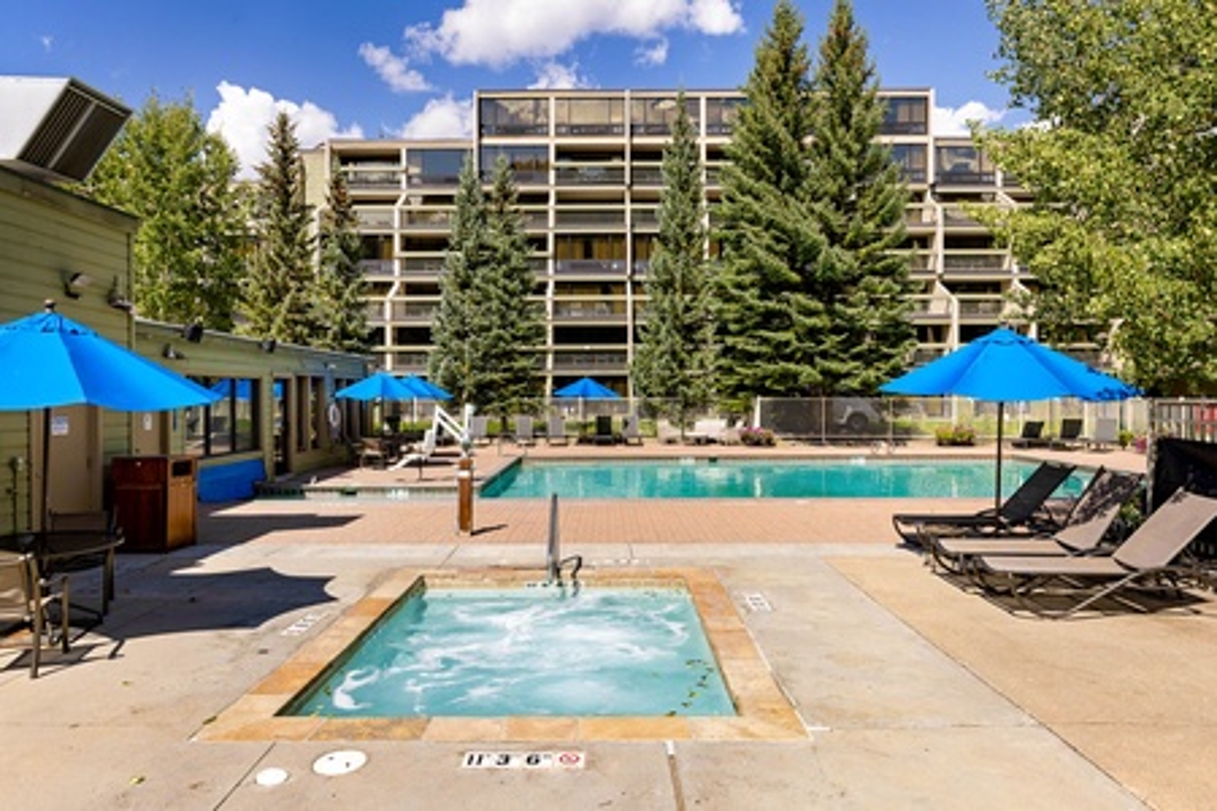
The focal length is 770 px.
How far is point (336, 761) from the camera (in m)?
4.211
